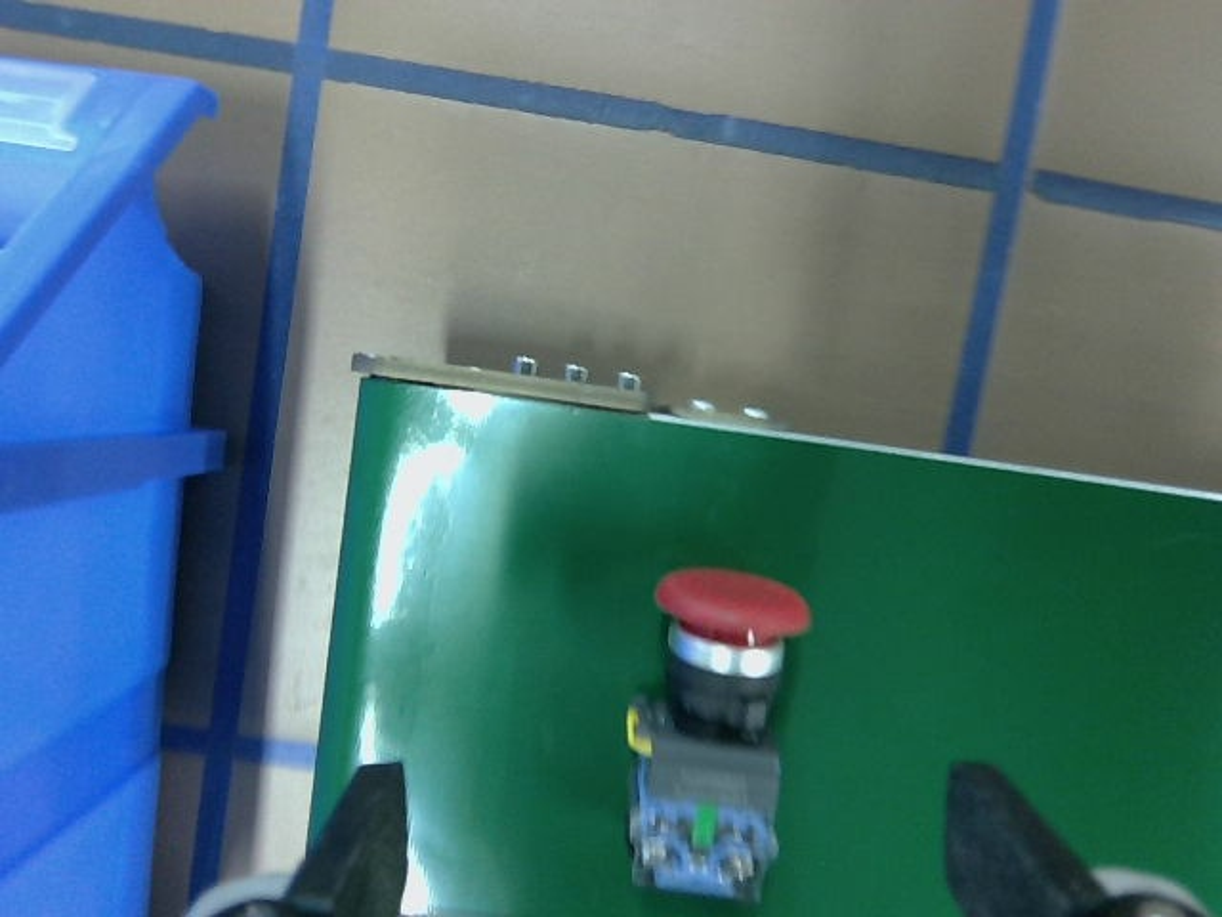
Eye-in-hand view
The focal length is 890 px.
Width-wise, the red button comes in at 2.0 centimetres.
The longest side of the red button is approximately 4.2 centimetres.
